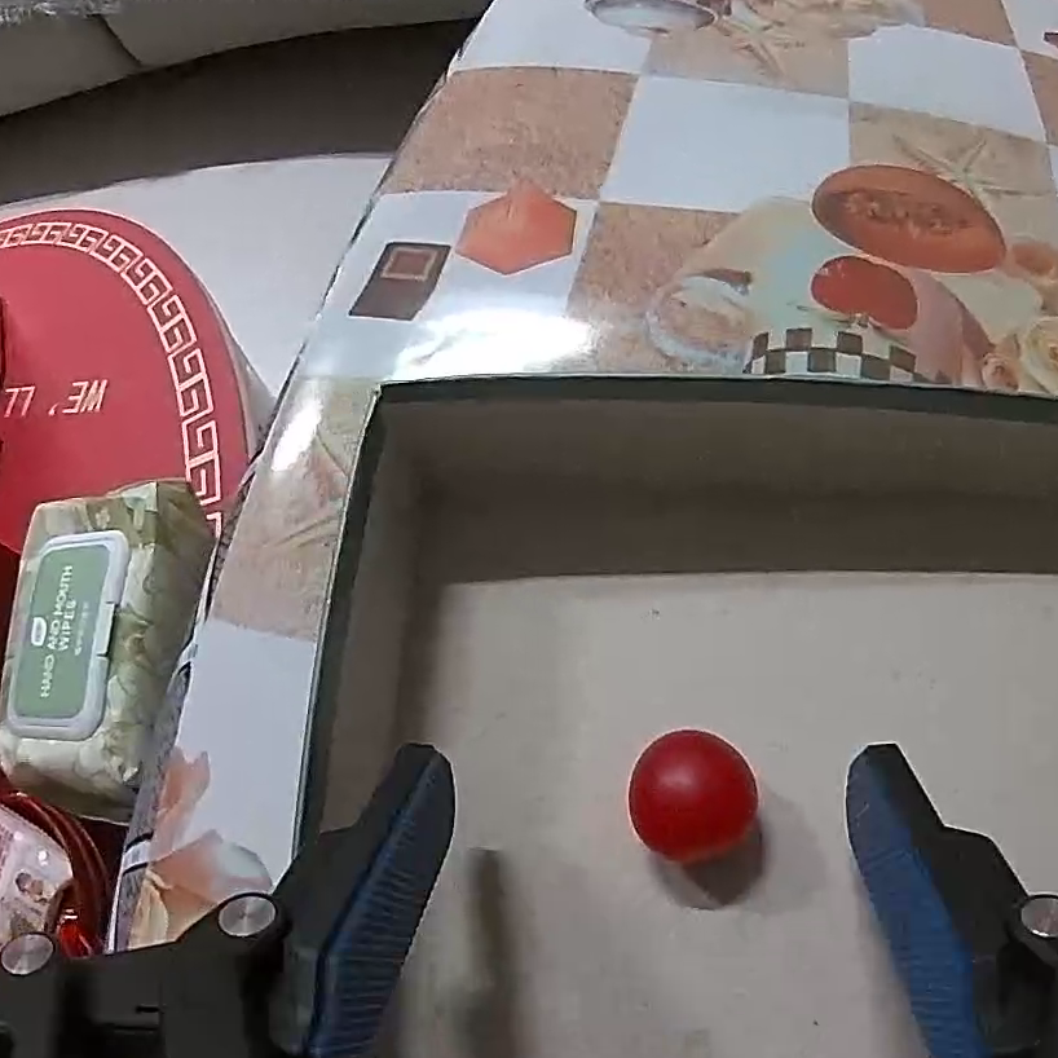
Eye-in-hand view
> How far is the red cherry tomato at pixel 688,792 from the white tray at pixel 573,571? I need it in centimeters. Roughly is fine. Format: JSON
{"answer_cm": 5}
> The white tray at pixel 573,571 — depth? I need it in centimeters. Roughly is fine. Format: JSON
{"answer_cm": 15}
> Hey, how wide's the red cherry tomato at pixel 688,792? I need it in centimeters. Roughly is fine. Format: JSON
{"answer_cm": 2}
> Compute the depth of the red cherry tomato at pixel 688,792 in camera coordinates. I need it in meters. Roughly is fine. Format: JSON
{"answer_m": 0.12}
